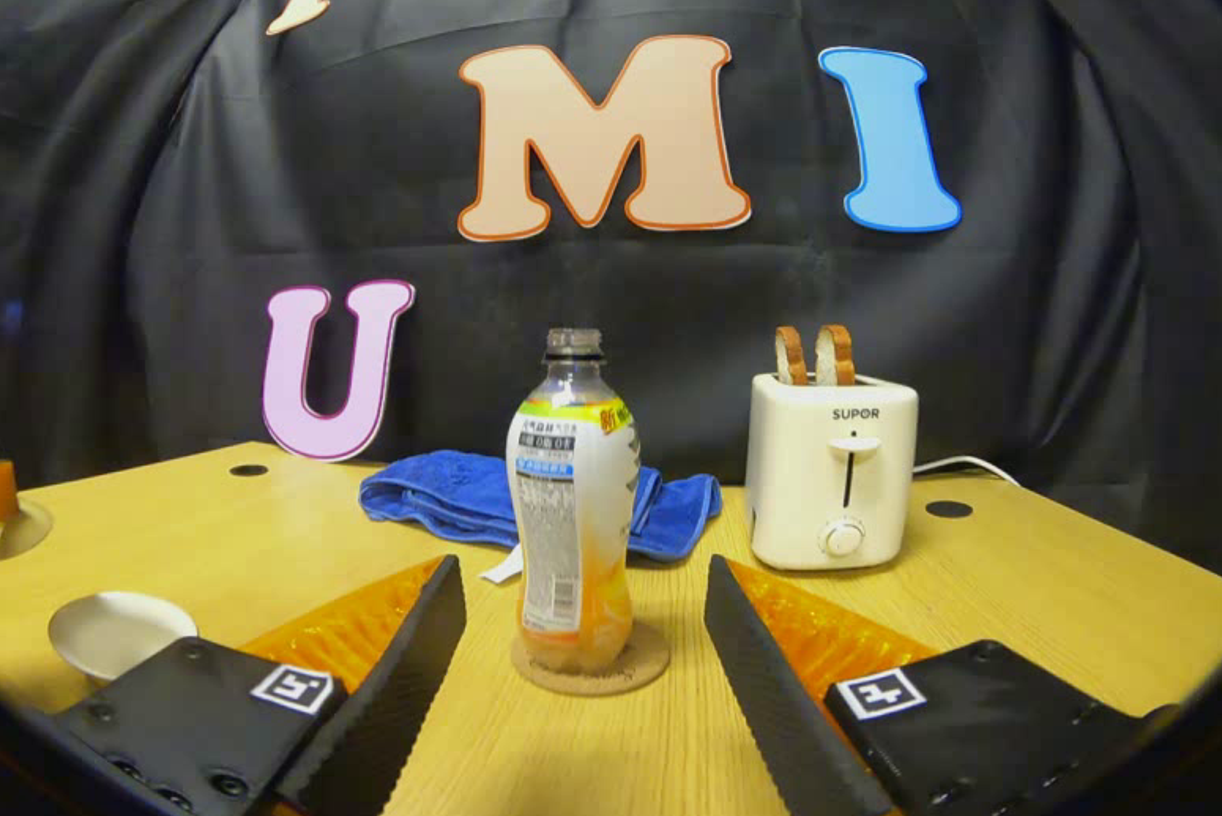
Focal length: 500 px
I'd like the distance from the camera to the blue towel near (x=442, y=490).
49.6 centimeters
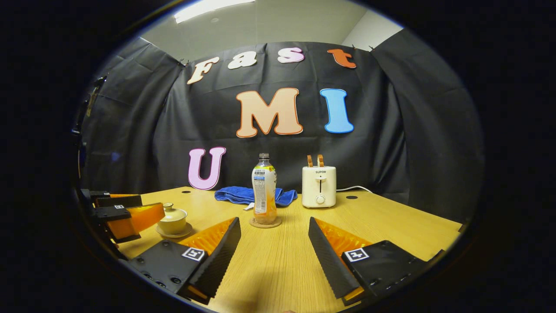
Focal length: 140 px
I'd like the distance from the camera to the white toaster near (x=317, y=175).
46.9 centimeters
